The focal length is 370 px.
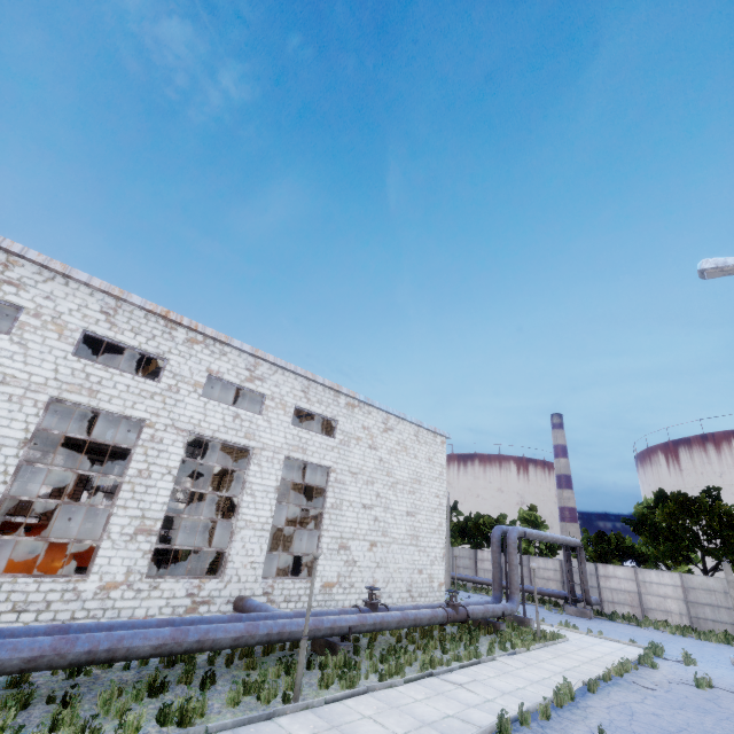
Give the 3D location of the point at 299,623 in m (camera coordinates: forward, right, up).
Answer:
(11.43, -2.09, -7.98)

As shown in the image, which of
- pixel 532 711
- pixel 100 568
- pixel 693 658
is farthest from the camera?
pixel 693 658

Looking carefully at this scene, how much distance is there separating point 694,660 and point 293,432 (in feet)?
70.8

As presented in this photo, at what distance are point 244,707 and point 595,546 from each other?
3818cm

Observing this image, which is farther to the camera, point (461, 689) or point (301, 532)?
point (301, 532)

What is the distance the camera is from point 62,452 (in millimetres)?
24969

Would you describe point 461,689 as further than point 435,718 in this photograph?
Yes

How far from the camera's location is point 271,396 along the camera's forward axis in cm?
1758

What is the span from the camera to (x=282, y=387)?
18.2m

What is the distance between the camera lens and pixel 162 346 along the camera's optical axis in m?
14.6

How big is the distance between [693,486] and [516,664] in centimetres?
9134

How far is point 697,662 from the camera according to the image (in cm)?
1764

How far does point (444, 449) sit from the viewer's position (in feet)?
87.6

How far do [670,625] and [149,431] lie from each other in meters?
34.4

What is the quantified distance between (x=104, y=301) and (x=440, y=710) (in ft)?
54.8

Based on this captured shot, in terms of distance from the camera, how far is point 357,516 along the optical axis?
19.6 m

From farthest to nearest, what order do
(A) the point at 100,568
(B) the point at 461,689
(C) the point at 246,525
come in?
(C) the point at 246,525 > (A) the point at 100,568 > (B) the point at 461,689

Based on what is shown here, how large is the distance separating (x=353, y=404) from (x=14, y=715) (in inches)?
634

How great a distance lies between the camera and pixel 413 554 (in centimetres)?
2191

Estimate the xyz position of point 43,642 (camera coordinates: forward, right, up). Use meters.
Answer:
(7.52, -6.64, -5.65)

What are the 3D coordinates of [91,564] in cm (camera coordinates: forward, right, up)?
(1171, -880, -631)

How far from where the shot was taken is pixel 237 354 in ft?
55.3
